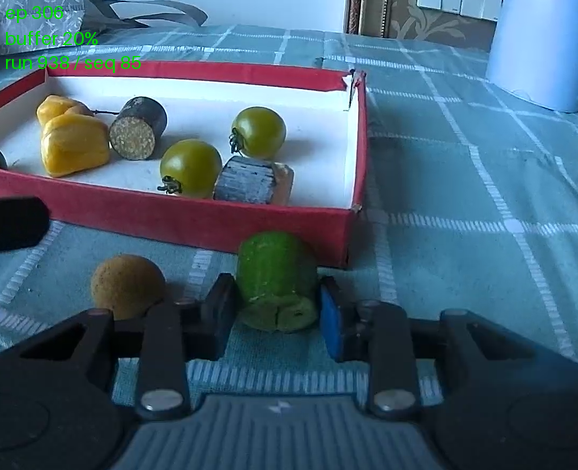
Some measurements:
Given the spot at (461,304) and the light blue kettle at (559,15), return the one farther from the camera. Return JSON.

{"answer": "light blue kettle at (559,15)"}

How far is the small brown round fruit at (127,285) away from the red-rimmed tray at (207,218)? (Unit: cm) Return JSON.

{"answer_cm": 4.8}

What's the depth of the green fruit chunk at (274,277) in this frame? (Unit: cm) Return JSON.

{"answer_cm": 12.9}

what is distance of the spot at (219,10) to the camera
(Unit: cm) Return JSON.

{"answer_cm": 67.8}

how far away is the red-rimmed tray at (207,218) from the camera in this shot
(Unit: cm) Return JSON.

{"answer_cm": 17.6}

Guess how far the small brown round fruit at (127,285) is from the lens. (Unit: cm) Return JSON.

{"answer_cm": 14.7}

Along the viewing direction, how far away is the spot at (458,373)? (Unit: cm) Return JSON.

{"answer_cm": 7.1}

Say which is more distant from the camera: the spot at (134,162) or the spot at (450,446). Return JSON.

{"answer": "spot at (134,162)"}

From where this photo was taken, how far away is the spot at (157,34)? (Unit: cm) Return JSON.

{"answer_cm": 53.3}

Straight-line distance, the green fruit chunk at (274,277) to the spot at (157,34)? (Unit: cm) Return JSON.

{"answer_cm": 55.1}

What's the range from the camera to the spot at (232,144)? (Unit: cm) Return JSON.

{"answer_cm": 25.1}

